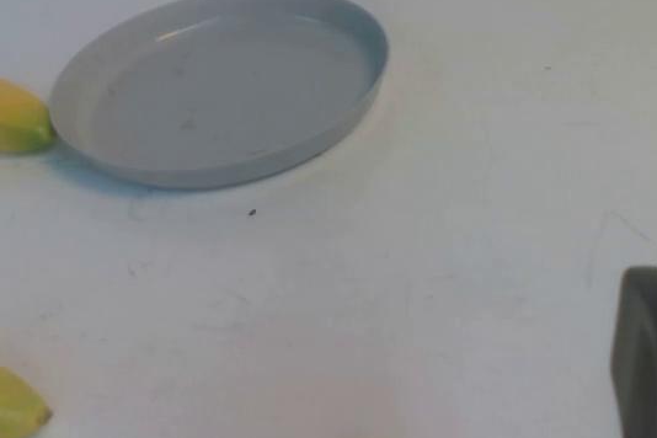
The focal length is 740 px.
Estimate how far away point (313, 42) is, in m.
0.464
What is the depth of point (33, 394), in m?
0.263
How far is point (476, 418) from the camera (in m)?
0.260
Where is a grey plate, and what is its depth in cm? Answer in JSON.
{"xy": [223, 84], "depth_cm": 43.7}
